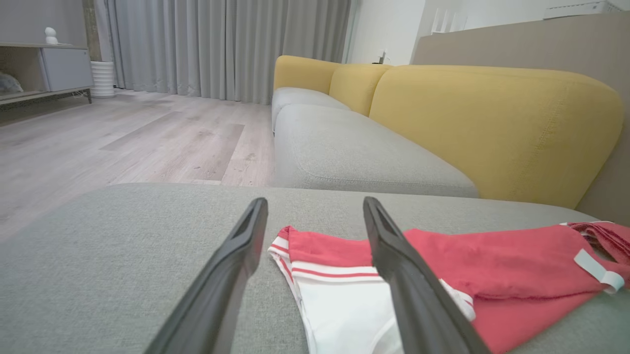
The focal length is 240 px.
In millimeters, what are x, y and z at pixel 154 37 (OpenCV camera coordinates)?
(-1999, -1884, 2908)

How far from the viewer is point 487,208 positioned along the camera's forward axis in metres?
0.455

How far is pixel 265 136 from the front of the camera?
2004mm

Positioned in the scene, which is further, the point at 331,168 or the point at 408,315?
the point at 331,168

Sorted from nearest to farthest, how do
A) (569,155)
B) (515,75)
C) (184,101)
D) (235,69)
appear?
1. (569,155)
2. (515,75)
3. (184,101)
4. (235,69)

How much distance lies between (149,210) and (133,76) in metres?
3.779

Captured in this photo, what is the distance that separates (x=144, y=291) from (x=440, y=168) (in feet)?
2.458

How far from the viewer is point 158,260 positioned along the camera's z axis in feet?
0.762

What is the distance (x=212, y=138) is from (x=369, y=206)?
1.872 meters

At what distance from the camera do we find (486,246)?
0.952 feet

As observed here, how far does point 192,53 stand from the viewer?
3064mm

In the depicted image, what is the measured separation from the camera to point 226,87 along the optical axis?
3.319 m

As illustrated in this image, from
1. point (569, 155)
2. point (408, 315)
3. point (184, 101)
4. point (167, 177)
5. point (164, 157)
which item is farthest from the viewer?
point (184, 101)

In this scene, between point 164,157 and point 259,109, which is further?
point 259,109

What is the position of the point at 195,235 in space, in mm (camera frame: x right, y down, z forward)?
(-136, 55, 271)

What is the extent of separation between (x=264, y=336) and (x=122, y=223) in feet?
0.743

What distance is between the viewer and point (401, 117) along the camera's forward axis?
122.9 cm

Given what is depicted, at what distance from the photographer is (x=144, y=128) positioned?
1.776 m

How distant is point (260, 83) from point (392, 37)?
197.7 centimetres

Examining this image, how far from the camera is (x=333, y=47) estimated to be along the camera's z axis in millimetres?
3359

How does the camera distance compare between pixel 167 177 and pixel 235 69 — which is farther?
pixel 235 69

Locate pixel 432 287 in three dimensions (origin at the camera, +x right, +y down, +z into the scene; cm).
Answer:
(3.1, 2.7, 6.3)

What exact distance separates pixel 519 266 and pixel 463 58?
1.395 metres
